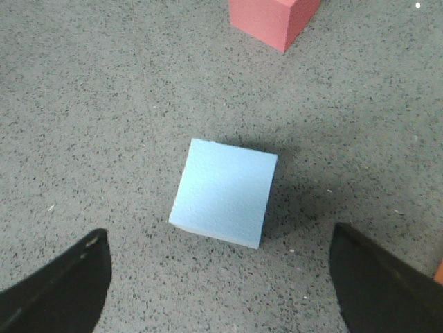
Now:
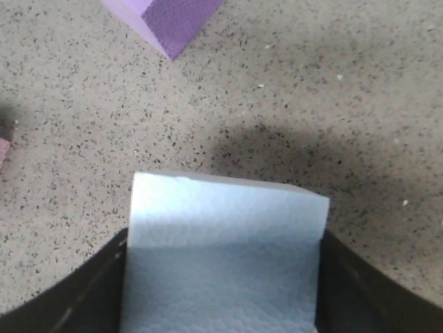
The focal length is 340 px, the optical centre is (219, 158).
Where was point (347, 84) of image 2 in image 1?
[34, 129]
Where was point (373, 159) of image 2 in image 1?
[54, 170]
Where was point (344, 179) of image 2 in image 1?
[37, 188]
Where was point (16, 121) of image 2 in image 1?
out of view
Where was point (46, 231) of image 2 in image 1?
out of view
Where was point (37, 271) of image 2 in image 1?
out of view
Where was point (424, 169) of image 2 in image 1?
[86, 167]
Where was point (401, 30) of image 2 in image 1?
[64, 90]
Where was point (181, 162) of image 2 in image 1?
out of view
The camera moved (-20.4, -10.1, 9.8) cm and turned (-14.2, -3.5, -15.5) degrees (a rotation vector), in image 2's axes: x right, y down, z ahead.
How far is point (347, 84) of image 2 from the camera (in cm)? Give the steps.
Same point in image 1: (34, 129)
Lens distortion: small
Without the rotation = (34, 129) rotated by (14.2, 3.5, 15.5) degrees = (74, -5)
Disparity in x = 74 - 347 = -273 px
Pixels from centre = 74 - 219 = -145 px
Depth = (focal length * move right - pixels from centre * move ahead) / disparity = (340 * (-20.4) - (-145) * 9.8) / (-273) = (-6936 - (-1421)) / (-273) = -5515 / (-273) = 20.2 cm
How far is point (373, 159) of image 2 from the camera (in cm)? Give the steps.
Same point in image 1: (54, 170)
Lens distortion: small
Without the rotation = (54, 170) rotated by (14.2, 3.5, 15.5) degrees = (87, 44)
Disparity in x = 87 - 373 = -286 px
Pixels from centre = 87 - 219 = -132 px
Depth = (focal length * move right - pixels from centre * move ahead) / disparity = (340 * (-20.4) - (-132) * 9.8) / (-286) = (-6936 - (-1293.6)) / (-286) = -5642.4 / (-286) = 19.7 cm
